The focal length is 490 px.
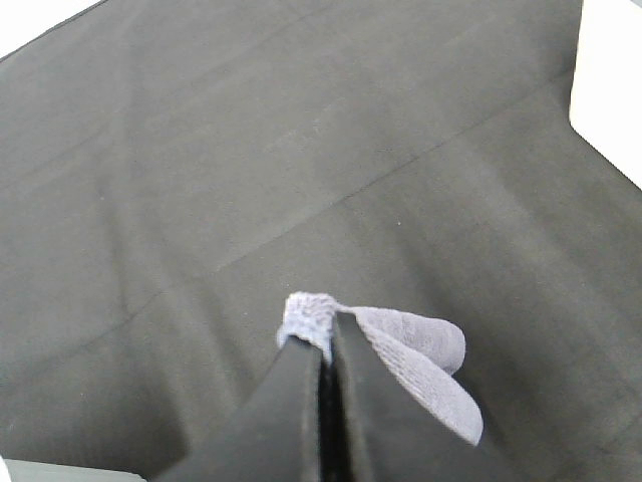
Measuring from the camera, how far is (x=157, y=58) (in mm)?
758

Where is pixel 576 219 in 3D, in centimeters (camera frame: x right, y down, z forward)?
(24.6, 0.0, 47.7)

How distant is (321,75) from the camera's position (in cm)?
65.1

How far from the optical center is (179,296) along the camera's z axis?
56.0 cm

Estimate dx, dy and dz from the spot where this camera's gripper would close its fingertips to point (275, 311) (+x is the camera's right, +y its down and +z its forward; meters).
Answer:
(-0.046, 0.066, 0.400)

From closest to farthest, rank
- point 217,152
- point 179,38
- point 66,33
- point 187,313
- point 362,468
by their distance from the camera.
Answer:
1. point 362,468
2. point 187,313
3. point 217,152
4. point 179,38
5. point 66,33

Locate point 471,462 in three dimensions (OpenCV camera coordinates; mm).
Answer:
(19, 30, 62)

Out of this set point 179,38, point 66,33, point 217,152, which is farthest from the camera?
point 66,33

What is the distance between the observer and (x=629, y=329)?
16.68 inches

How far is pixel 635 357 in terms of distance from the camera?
0.41m

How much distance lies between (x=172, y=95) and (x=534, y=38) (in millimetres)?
481

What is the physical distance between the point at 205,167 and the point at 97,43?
35.7 cm

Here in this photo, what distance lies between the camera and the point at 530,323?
1.468 ft

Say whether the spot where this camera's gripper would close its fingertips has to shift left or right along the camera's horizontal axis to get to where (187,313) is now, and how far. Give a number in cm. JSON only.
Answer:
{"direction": "left", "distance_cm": 14.6}

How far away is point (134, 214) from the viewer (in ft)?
2.08

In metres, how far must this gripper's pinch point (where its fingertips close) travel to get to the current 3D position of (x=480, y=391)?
0.36

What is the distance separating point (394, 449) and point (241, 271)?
49.8 centimetres

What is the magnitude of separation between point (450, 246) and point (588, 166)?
0.16 meters

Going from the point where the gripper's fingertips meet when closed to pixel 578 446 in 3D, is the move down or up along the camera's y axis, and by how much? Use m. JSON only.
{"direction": "down", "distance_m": 0.149}

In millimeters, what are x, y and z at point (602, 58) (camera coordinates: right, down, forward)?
(231, -131, 408)

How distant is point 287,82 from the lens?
2.174 ft

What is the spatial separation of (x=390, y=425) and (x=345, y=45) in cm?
64.7

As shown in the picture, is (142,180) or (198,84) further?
(198,84)

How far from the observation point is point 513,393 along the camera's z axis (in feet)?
1.40

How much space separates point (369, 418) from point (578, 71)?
0.47m

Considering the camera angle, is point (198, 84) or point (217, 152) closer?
point (217, 152)

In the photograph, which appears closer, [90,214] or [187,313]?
[187,313]
